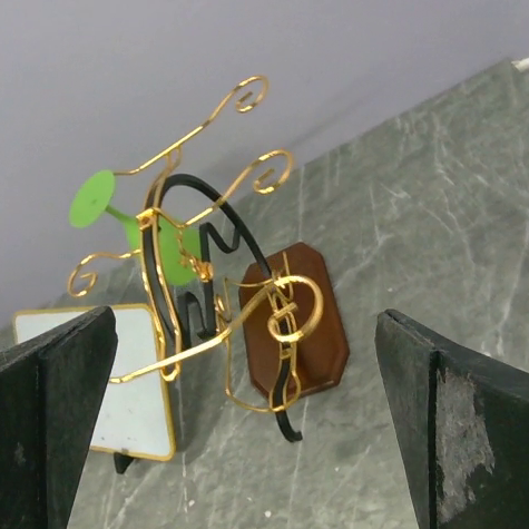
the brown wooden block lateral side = right
